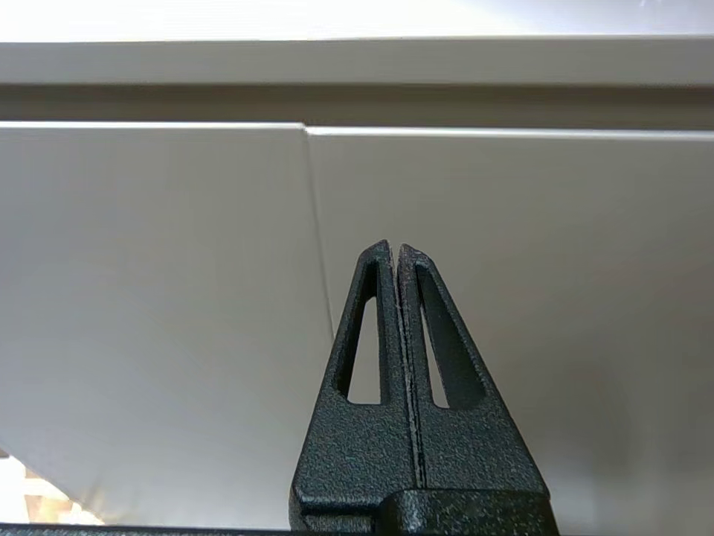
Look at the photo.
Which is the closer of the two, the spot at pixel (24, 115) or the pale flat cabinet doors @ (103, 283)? The spot at pixel (24, 115)
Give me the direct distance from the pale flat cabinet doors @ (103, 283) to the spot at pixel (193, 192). Roughly 145 mm
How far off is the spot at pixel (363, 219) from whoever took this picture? Roughly 326 mm
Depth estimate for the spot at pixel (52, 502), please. Roughly 925 mm
